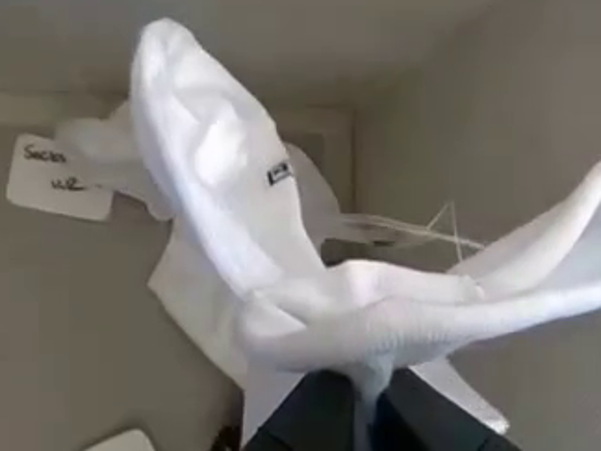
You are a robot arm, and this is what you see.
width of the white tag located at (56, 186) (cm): 3
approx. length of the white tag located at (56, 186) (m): 0.05
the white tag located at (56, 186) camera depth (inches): 12
